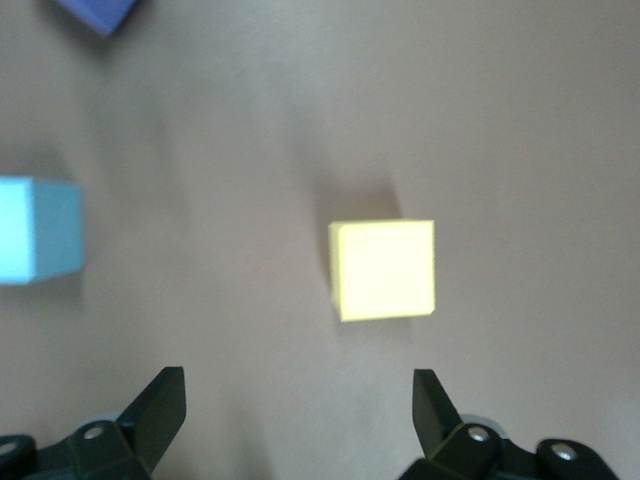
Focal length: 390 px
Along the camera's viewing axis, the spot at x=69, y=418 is 30.0 centimeters out.
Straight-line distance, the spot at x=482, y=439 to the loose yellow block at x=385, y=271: 15.1 centimeters.
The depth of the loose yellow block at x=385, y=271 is 24.9 centimeters.
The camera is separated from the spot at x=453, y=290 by 32.0 centimeters.
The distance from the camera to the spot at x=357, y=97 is 30.0 centimeters.
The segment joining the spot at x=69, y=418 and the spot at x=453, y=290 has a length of 32.2 centimeters.
